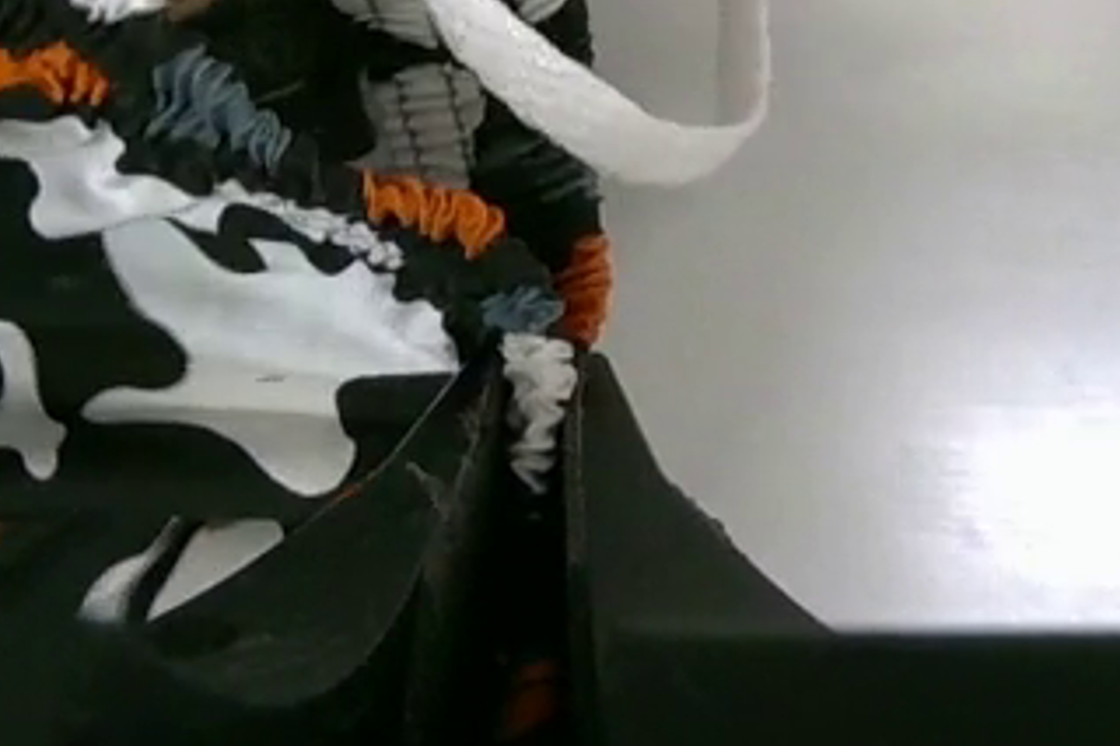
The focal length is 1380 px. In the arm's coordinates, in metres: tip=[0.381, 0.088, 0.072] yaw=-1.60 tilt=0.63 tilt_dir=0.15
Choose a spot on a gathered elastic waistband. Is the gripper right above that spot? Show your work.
Gathered elastic waistband: at (484, 225)
Going straight down, the gripper lands at: (540, 383)
Offset right in the picture ≈ -0.005 m
Offset up in the picture ≈ 0.019 m
Picture right, in the arm's axes = (cos(yaw), sin(yaw)) = (cos(-1.60), sin(-1.60)) = (-0.029, -1.000)
Picture up, in the arm's axes = (-sin(yaw), cos(yaw)) = (1.000, -0.029)
Move = offset right * picture right + offset up * picture up = -0.005 * (-0.029, -1.000) + 0.019 * (1.000, -0.029) = (0.019, 0.004) m
Goal = tip + move = (0.381, 0.088) + (0.019, 0.004) = (0.400, 0.092) m
Length of the move = sqrt(0.019^2 + 0.004^2) = 0.019 m
Lined up (within 0.02 m)? 0.019 < 0.02, so yes
